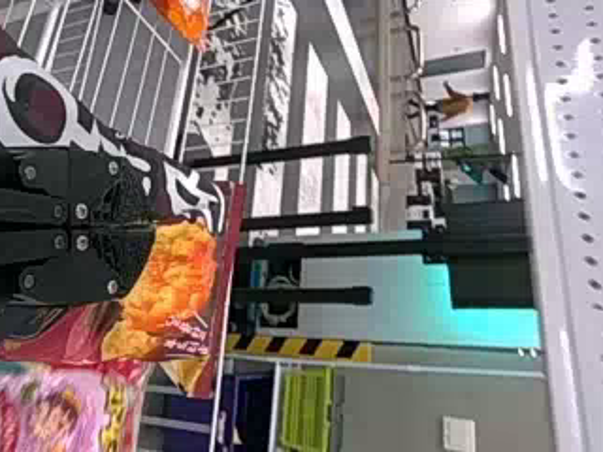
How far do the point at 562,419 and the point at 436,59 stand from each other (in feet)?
39.279

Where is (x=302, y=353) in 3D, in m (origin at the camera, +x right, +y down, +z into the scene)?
(0.003, 0.637, 2.052)

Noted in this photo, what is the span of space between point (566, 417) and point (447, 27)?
36.328 feet

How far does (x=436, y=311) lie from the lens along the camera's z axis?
189.1cm

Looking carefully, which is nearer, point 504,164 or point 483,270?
point 483,270

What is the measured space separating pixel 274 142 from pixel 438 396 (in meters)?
1.959

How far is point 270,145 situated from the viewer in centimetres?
290.8

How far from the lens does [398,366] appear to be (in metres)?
1.602

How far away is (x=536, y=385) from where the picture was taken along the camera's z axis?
1659 mm

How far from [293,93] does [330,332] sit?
6.921 ft

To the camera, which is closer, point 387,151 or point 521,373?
point 521,373

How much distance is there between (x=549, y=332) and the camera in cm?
27.9

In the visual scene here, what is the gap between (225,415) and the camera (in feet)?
5.130

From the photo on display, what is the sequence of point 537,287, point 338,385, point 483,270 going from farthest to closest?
1. point 338,385
2. point 483,270
3. point 537,287

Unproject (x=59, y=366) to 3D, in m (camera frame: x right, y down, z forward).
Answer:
(-0.160, 0.093, 0.264)

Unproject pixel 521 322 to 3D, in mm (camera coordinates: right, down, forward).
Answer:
(931, 412, 1754)

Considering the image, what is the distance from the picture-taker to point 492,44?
10.442 m

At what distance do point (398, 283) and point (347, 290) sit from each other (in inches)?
20.56

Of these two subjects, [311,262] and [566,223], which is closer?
[566,223]

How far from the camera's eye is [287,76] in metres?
3.258

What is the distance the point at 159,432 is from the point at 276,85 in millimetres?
2365

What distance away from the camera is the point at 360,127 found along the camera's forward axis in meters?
5.829

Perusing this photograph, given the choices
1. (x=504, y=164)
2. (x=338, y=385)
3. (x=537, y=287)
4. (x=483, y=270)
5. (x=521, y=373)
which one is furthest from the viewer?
(x=504, y=164)
